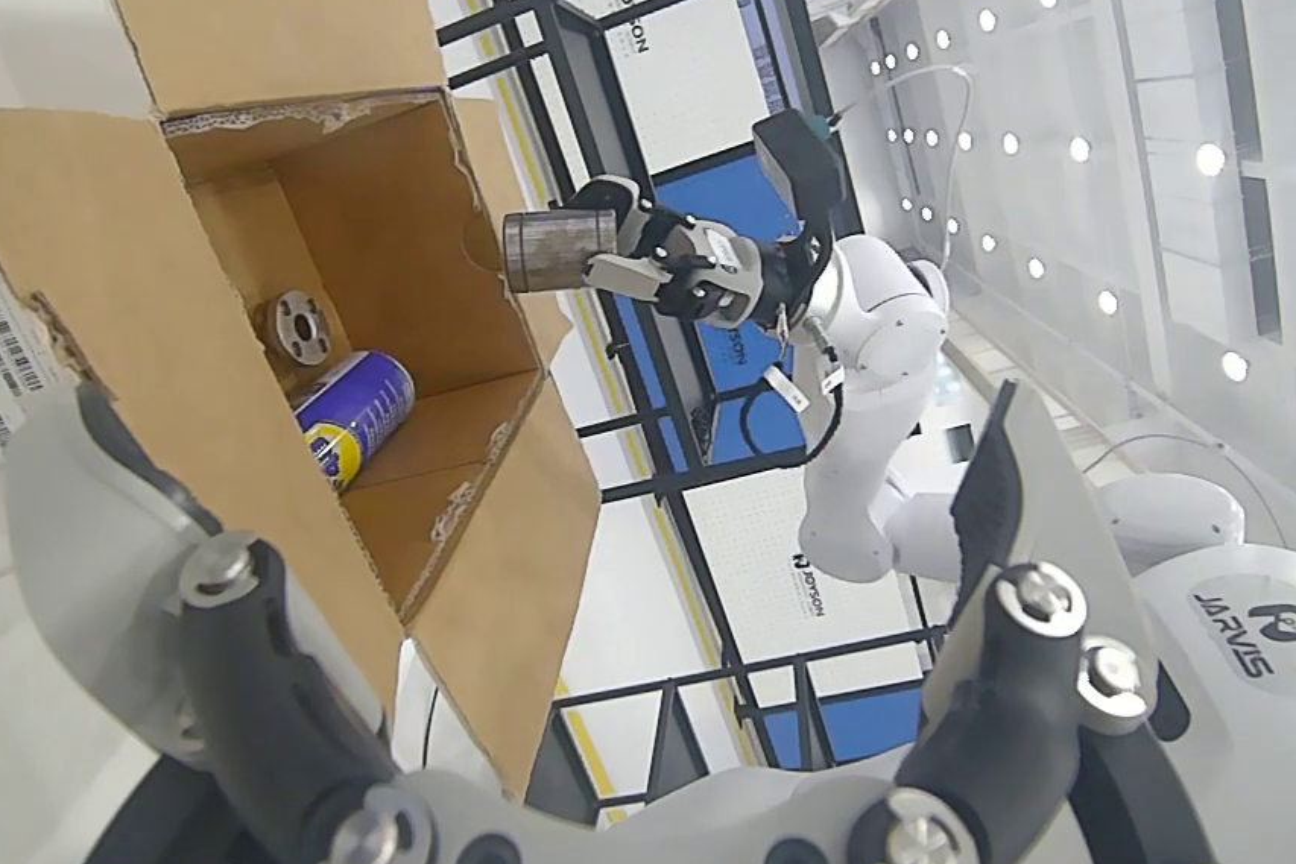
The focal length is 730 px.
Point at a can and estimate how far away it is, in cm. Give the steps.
Position in the image: (356, 410)
Endpoints: (319, 381), (385, 441)
Size in the image = √((385 - 319)² + (441 - 381)²) = 89 px
Real size ≈ 5.9 cm
Depth = focal length · real size / size in the image = 730 · 5.9 / 89 = 48.4 cm
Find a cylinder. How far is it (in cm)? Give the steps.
Position in the image: (544, 248)
Endpoints: (503, 251), (613, 251)
Size in the image = 613 - 503 = 110 px
Real size ≈ 6.7 cm
Depth = focal length · real size / size in the image = 730 · 6.7 / 110 = 44.5 cm
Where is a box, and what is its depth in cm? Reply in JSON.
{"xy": [315, 31], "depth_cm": 36.2}
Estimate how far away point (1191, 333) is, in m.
4.778
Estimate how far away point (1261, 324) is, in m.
4.430
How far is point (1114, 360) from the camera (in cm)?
542.6
